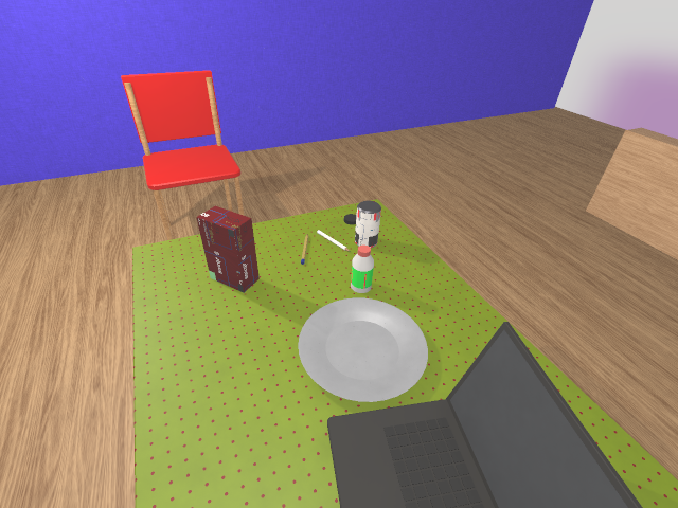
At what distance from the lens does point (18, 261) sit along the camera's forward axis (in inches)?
77.08

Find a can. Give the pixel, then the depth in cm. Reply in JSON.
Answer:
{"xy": [368, 223], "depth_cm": 99.8}

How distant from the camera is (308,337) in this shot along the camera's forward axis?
77.0cm

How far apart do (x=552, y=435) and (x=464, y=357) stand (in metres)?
0.299

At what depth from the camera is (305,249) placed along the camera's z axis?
1.025m

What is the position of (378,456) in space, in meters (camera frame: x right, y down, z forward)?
(0.063, 0.321, 0.586)

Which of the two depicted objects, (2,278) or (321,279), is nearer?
(321,279)

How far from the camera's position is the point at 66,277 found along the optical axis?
187.0cm

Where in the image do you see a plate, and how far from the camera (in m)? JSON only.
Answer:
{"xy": [362, 349], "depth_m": 0.762}

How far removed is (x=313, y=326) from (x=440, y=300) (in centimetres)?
31.9

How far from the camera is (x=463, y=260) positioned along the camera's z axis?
2.086 m

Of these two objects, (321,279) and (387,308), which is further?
(321,279)

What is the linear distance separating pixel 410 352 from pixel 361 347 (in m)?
0.099

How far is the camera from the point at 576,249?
7.260 ft

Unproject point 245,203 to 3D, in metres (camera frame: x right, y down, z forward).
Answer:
(-0.639, -0.343, 2.523)

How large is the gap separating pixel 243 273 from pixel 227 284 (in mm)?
72

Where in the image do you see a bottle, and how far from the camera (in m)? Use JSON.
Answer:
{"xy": [362, 270], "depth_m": 0.860}

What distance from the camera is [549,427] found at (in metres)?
0.467

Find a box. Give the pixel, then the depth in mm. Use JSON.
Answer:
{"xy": [229, 248], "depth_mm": 822}

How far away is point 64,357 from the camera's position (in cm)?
149.2

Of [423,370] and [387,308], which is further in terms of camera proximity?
[387,308]
